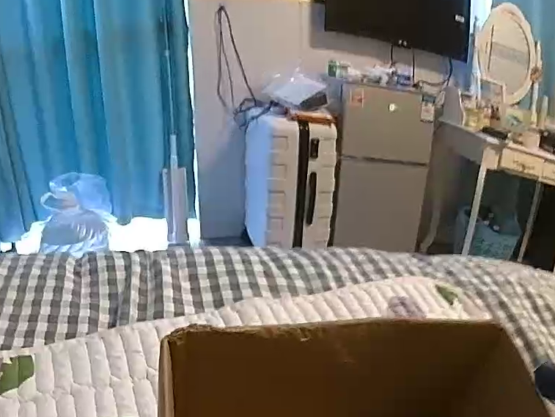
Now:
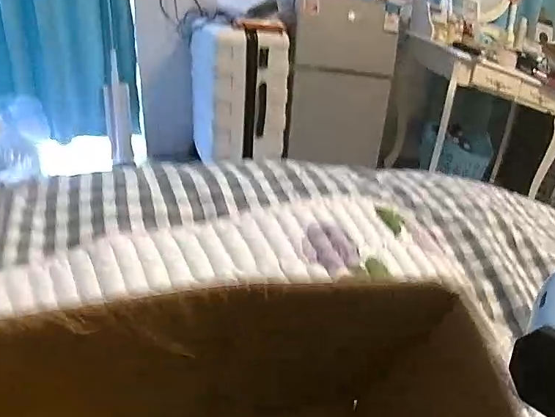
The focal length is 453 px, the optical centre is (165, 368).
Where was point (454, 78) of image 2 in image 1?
[484, 162]
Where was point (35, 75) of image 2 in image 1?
[99, 155]
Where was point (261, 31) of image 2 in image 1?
[312, 123]
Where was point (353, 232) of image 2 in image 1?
[420, 303]
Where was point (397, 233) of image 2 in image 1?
[451, 304]
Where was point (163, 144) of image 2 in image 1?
[217, 228]
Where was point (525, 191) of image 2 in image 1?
[549, 266]
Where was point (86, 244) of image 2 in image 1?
[230, 304]
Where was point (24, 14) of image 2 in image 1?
[91, 93]
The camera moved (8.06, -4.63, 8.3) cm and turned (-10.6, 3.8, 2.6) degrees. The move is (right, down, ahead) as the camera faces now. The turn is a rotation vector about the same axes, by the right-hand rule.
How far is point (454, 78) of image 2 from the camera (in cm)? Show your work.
In image 1: (484, 162)
Lens distortion: too large to triangulate
Depth ≈ 112.4 cm
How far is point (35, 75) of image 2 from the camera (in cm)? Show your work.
In image 1: (99, 155)
Lens distortion: too large to triangulate
Depth ≈ 157.9 cm
